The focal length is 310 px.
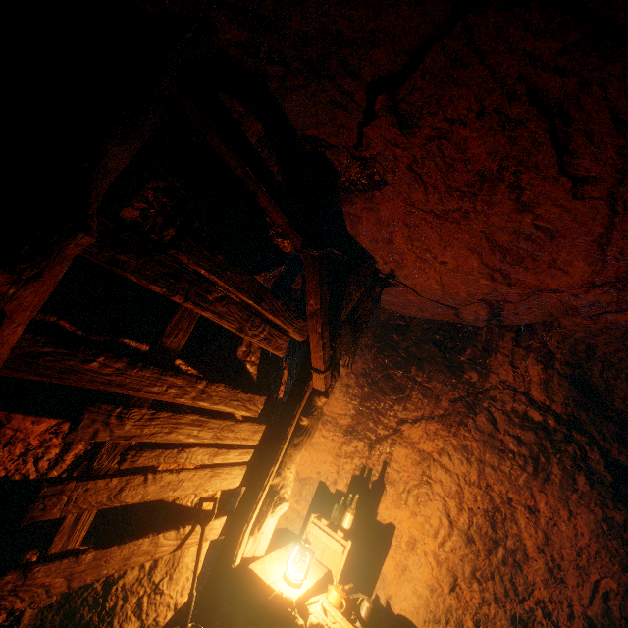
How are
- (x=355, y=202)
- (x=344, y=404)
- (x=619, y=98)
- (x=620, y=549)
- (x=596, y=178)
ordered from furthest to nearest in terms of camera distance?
1. (x=344, y=404)
2. (x=620, y=549)
3. (x=355, y=202)
4. (x=596, y=178)
5. (x=619, y=98)

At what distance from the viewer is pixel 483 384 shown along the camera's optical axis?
4758mm

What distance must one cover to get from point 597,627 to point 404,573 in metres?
2.12

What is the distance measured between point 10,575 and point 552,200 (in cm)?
407

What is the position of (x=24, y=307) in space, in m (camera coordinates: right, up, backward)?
(-1.24, 0.03, -1.35)

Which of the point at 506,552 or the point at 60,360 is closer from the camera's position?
the point at 60,360

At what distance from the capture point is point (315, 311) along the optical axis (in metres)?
3.30

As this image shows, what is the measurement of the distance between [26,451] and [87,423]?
0.88m

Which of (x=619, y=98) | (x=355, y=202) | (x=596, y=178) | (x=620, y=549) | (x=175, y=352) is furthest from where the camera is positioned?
(x=620, y=549)

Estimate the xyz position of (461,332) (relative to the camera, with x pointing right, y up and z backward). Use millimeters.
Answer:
(2462, -303, -5234)

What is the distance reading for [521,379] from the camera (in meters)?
4.30

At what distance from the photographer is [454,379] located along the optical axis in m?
5.08

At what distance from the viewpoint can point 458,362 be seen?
5.13 m

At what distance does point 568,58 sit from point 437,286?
279 centimetres

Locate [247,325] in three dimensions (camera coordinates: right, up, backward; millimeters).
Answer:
(-618, -105, -2932)

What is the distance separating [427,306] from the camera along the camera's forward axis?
511cm

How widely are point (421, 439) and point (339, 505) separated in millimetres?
1596

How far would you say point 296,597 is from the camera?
3.27m

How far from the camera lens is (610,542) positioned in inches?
144

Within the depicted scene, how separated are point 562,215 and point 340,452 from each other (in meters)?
4.56

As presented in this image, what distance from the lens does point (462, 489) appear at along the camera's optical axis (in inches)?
169

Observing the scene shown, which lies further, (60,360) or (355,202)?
(355,202)

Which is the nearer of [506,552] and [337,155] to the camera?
[337,155]
